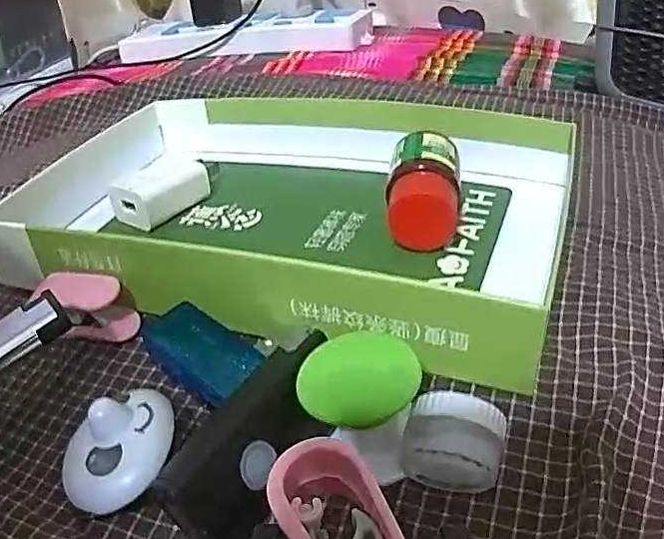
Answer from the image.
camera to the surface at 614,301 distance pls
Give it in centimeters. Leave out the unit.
21.5
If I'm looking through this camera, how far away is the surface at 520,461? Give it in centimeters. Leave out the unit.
16.3
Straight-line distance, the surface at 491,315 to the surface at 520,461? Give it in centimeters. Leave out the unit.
4.3
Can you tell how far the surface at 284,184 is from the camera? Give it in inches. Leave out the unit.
12.2
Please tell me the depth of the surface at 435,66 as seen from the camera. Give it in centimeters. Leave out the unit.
47.5
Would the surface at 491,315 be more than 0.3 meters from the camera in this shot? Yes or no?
no
